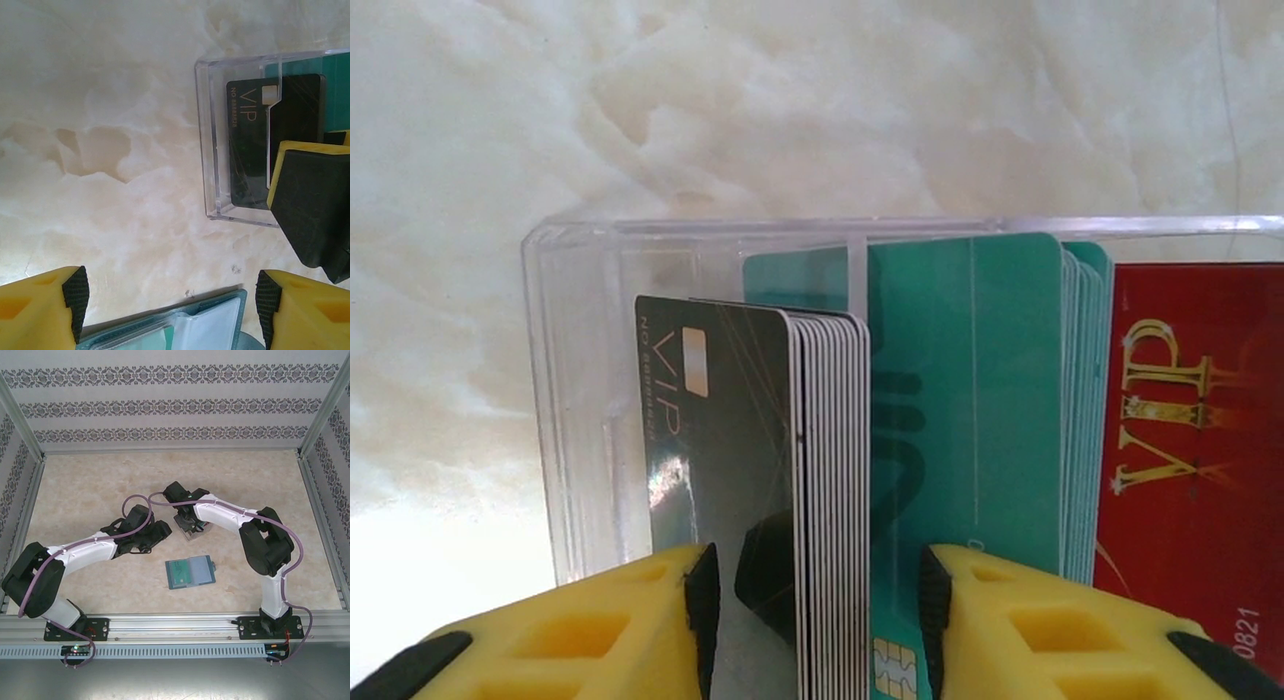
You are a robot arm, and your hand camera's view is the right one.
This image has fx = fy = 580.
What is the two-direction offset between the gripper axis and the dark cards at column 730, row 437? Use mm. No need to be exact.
Left by 14 millimeters / up by 24 millimeters.
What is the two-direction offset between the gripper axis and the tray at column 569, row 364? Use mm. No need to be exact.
Left by 52 millimeters / up by 19 millimeters.
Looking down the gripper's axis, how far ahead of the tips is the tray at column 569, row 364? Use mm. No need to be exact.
38 millimeters.
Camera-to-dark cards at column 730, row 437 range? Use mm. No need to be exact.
86 millimeters.
